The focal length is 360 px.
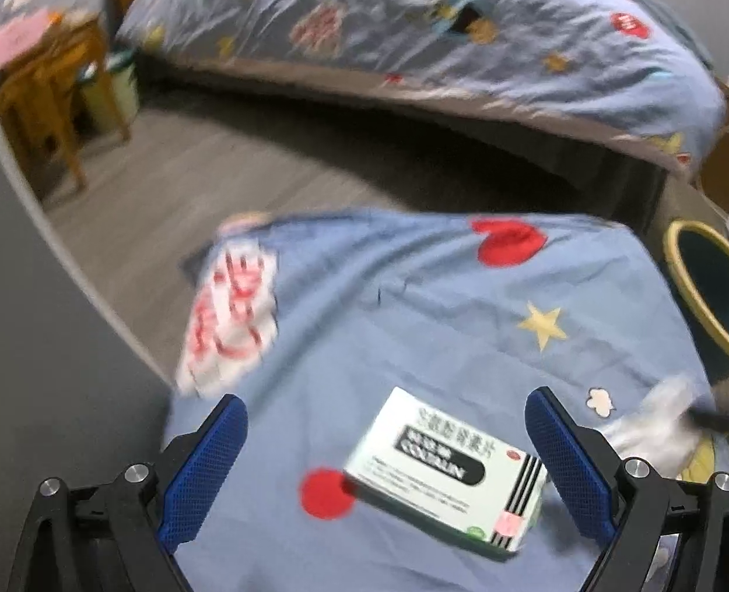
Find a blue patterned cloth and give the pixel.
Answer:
(417, 320)

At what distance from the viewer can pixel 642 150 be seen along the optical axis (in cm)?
37.0

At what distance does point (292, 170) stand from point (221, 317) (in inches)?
24.28

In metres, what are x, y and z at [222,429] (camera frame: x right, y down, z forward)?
(-0.042, 0.039, 0.095)

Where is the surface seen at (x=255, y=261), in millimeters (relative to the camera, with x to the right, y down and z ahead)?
(-103, -32, 327)

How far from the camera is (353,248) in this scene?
12.92 inches

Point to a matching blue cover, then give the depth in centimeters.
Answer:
(417, 29), 55.6 centimeters

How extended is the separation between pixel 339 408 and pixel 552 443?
0.597 feet

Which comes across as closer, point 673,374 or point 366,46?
point 673,374

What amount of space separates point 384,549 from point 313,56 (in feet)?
2.927

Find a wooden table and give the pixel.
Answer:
(56, 81)

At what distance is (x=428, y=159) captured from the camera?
2.782ft

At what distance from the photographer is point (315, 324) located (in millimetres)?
287

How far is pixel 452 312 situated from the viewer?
0.306 m

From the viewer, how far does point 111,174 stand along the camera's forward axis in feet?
2.774

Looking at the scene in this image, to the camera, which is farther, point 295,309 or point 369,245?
point 369,245

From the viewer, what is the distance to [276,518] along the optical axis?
7.83 inches

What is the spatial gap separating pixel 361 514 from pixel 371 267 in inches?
8.03

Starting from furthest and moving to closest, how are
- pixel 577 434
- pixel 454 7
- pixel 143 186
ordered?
pixel 143 186 → pixel 454 7 → pixel 577 434

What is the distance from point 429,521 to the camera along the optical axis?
19.6 centimetres
